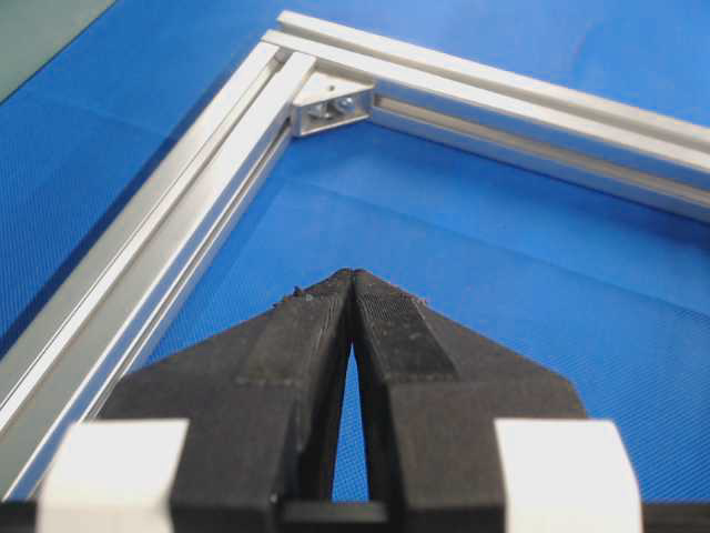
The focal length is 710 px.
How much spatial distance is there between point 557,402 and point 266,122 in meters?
0.236

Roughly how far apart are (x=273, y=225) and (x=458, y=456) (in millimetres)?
226

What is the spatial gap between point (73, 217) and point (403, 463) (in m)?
0.249

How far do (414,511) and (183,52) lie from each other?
0.331m

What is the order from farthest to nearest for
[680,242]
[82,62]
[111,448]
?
[82,62] > [680,242] > [111,448]

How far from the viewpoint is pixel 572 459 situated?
0.066 m

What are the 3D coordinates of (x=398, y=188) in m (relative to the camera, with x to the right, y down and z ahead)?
(0.024, -0.032, 0.304)

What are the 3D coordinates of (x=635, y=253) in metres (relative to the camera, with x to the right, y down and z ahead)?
(0.120, -0.003, 0.288)

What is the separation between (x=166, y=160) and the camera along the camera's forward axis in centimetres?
27.7

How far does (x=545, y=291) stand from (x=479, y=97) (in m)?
0.088

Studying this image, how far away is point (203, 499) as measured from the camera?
0.062m

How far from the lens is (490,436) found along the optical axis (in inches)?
2.73

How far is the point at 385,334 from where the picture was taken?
0.100 metres

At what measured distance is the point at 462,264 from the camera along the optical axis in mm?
279

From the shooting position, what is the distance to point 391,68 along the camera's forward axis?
31.2 cm

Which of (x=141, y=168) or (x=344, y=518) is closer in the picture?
(x=344, y=518)

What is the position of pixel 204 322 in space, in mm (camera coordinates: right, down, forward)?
(-50, 22, 256)

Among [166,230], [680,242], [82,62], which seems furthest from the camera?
[82,62]

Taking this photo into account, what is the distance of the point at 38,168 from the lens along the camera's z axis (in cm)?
30.1

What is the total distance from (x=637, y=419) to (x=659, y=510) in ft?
0.632

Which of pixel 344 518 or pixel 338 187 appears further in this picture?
pixel 338 187

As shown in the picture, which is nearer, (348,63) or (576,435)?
(576,435)

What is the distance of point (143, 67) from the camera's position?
34.6 cm
